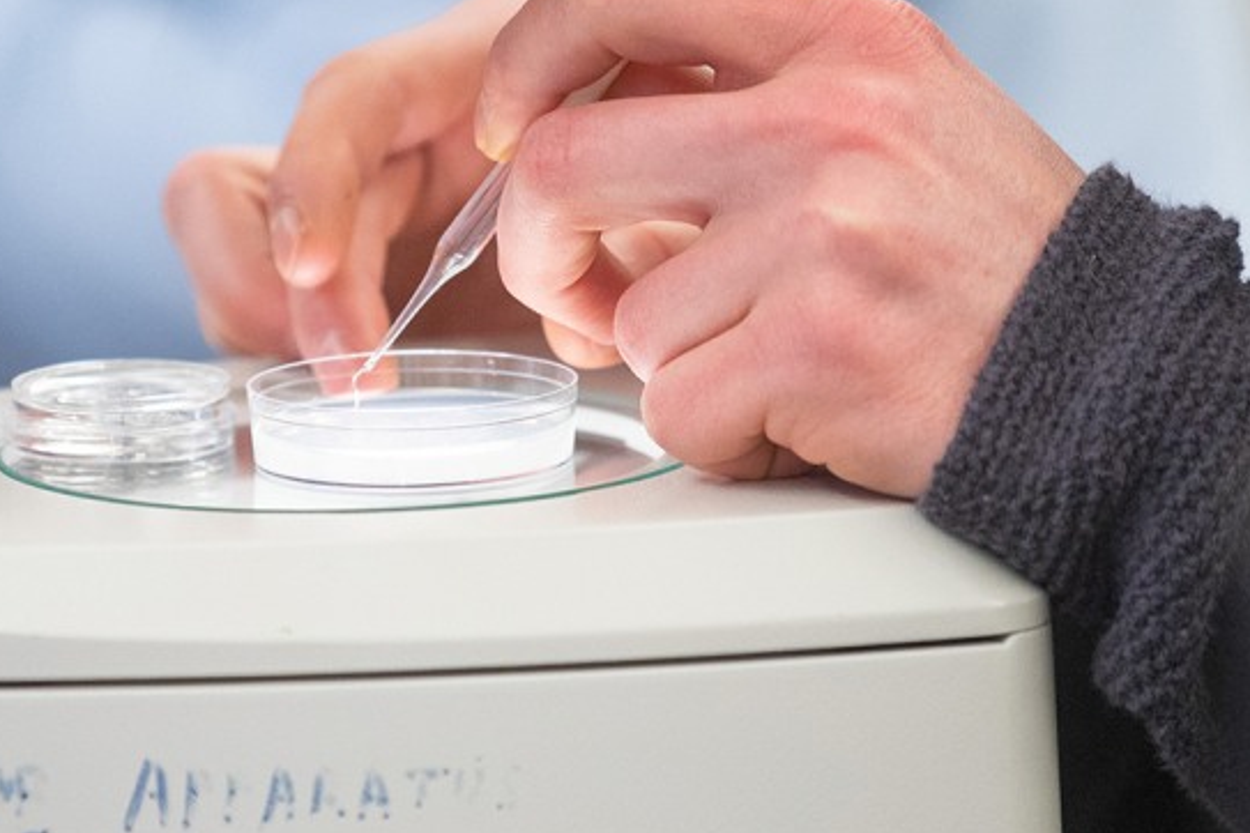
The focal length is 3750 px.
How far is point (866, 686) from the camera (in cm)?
57.9
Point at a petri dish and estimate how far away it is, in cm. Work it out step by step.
Pixel: (413, 419)
Edges: (249, 422), (574, 415)
Apparent span = sqrt((574 - 249)**2 + (422 - 415)**2) = 325 px
Real span ~ 5.5 cm
Distance from the camera = focal length * real span / apparent span = 3750 * 5.5 / 325 = 63.5 cm
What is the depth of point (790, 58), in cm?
62.5
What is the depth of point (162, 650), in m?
0.573
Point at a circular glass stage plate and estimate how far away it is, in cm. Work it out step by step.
Pixel: (268, 491)
Edges: (5, 472), (677, 463)
Apparent span = sqrt((677 - 5)**2 + (472 - 463)**2) = 672 px
Real span ~ 11.3 cm
Distance from the camera = focal length * real span / apparent span = 3750 * 11.3 / 672 = 63.1 cm
